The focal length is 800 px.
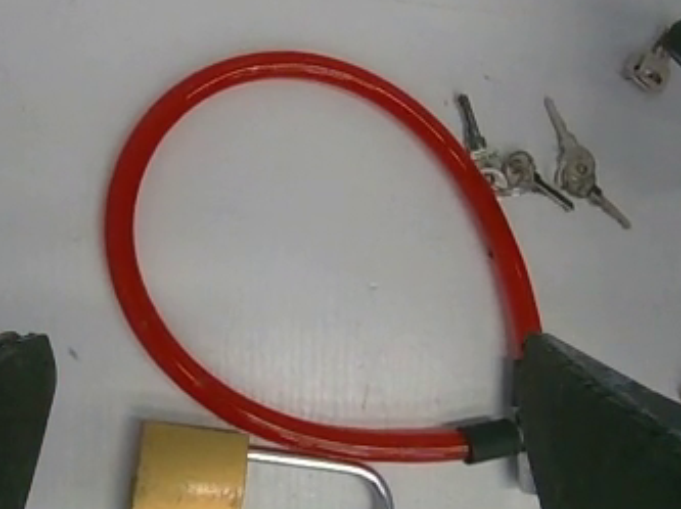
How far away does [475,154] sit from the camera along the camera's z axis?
391 mm

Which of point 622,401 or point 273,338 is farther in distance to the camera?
point 273,338

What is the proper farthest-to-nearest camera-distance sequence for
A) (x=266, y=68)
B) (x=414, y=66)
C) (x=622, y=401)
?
(x=414, y=66) → (x=266, y=68) → (x=622, y=401)

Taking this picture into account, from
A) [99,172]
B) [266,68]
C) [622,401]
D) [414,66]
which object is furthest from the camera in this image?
[414,66]

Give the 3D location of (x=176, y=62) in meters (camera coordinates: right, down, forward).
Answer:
(-0.073, -0.086, 0.353)

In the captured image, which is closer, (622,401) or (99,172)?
(622,401)

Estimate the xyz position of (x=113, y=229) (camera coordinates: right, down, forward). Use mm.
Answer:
(-95, -10, 329)

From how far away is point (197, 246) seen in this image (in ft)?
1.14

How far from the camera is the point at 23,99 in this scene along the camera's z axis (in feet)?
1.09

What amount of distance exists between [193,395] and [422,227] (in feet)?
0.43

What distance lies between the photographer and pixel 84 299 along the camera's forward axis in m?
0.33

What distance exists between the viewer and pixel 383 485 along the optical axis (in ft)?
1.17

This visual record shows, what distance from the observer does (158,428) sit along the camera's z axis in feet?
1.05

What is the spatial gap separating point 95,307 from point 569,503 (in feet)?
0.82

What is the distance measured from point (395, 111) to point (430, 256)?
0.07 m

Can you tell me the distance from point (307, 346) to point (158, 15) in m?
0.16

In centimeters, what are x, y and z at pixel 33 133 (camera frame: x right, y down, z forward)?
(-13.0, -5.1, 33.1)

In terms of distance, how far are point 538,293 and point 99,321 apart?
0.681 ft

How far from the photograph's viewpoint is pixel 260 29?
0.37 meters

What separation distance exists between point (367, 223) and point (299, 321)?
5.6 centimetres

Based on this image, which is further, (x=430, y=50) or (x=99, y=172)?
(x=430, y=50)

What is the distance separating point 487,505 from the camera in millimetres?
375

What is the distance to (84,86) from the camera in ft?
1.11
